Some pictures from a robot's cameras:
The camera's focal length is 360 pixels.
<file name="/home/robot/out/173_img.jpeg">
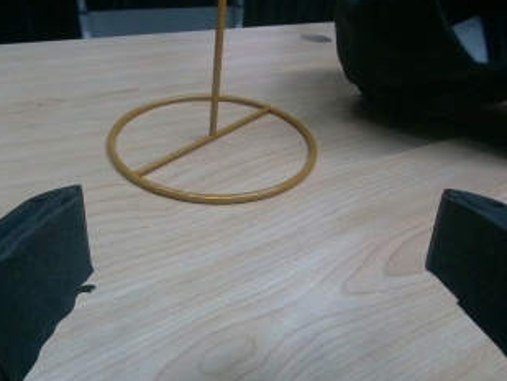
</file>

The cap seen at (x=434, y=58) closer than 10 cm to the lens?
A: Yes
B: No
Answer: B: No
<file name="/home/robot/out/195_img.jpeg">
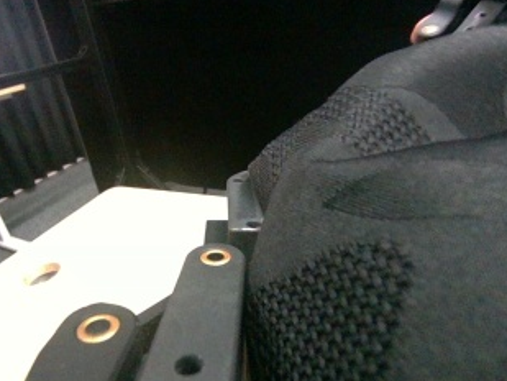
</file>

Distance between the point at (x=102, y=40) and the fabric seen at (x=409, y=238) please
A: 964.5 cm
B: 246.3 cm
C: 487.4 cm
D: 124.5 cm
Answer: D: 124.5 cm
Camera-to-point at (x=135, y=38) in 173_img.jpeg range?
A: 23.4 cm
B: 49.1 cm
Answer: B: 49.1 cm
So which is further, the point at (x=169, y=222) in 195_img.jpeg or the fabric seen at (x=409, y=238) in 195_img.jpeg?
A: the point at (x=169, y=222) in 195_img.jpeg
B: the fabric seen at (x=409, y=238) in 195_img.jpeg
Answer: A: the point at (x=169, y=222) in 195_img.jpeg
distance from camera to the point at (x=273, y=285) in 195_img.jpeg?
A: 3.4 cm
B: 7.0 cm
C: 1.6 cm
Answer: B: 7.0 cm
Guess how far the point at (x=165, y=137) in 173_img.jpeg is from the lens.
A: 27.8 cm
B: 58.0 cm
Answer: A: 27.8 cm
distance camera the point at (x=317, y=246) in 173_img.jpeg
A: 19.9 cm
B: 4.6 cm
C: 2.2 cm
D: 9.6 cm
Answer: A: 19.9 cm
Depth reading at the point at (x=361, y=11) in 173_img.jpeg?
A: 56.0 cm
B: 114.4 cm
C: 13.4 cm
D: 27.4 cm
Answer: D: 27.4 cm
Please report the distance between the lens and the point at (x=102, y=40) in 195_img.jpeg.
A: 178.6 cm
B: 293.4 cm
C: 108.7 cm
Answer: C: 108.7 cm
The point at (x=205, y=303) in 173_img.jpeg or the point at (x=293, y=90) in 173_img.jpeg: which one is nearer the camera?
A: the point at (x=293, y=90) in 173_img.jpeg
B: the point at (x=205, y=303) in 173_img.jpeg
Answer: B: the point at (x=205, y=303) in 173_img.jpeg
